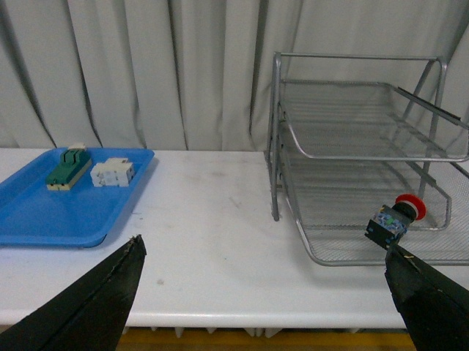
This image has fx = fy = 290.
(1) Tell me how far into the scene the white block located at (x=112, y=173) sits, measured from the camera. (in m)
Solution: 0.60
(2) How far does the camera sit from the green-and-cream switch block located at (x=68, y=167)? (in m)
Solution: 0.62
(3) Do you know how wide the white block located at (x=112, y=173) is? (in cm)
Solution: 9
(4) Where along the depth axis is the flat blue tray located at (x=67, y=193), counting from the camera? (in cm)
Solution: 59
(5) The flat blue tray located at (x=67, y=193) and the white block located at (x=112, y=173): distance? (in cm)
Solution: 10
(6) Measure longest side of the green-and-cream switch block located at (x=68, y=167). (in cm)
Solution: 12
